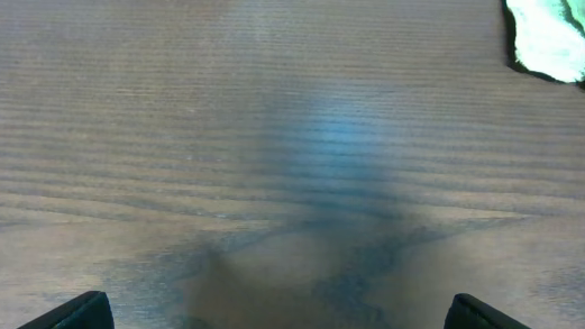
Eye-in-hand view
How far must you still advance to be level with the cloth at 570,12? 20.2 cm
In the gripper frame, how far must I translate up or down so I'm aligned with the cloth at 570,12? Up: 6.8 cm
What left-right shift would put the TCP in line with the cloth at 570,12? Right: 20.2 cm
